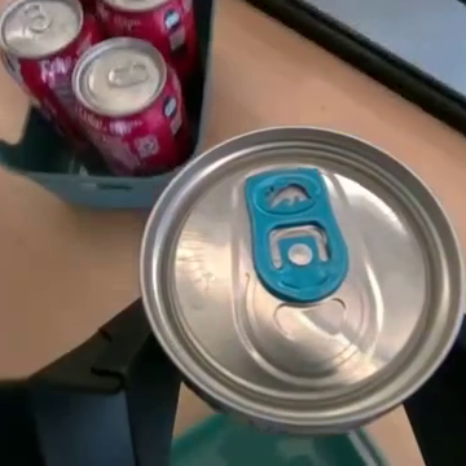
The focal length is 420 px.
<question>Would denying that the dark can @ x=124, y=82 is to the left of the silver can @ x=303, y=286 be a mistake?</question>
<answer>Yes</answer>
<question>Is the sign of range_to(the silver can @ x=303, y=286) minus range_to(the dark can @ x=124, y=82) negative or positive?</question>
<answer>Negative</answer>
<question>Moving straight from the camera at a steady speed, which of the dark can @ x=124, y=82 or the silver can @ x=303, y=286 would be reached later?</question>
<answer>The dark can</answer>
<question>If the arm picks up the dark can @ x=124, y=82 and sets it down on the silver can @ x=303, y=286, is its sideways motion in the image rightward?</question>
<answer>Yes</answer>
